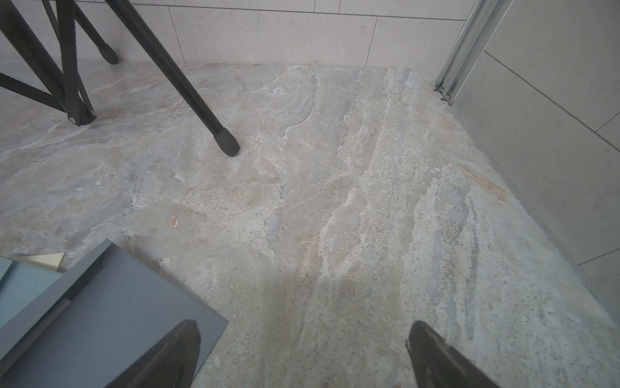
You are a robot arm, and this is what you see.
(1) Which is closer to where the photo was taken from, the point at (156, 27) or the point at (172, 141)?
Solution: The point at (172, 141).
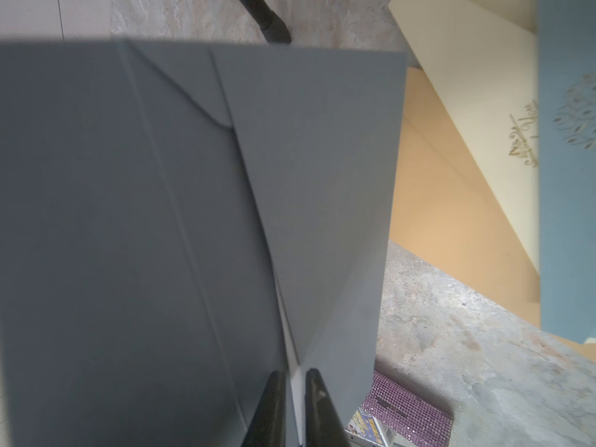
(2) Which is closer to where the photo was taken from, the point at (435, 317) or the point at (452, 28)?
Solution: The point at (452, 28).
